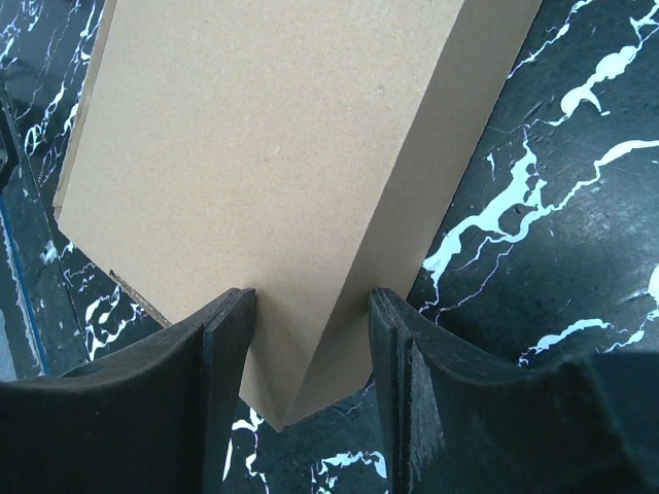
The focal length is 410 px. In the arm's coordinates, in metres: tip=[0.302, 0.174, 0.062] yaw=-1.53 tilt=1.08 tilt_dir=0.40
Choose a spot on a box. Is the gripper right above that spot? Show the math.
Box: at (275, 146)
Where the gripper would land: (308, 296)
Offset right in the image ≈ -0.003 m
Offset up in the image ≈ 0.053 m
Image right, in the arm's axes = (cos(yaw), sin(yaw)) = (cos(-1.53), sin(-1.53)) = (0.041, -0.999)
Image up, in the arm's axes = (-sin(yaw), cos(yaw)) = (0.999, 0.041)
Move = offset right × image right + offset up × image up = -0.003 × (0.041, -0.999) + 0.053 × (0.999, 0.041) = (0.053, 0.005) m
New position = tip + move = (0.302, 0.174) + (0.053, 0.005) = (0.355, 0.179) m
Length of the move = √(0.053² + 0.005²) = 0.053 m
Lined up (within 0.02 m)? 0.053 ≥ 0.02, so no
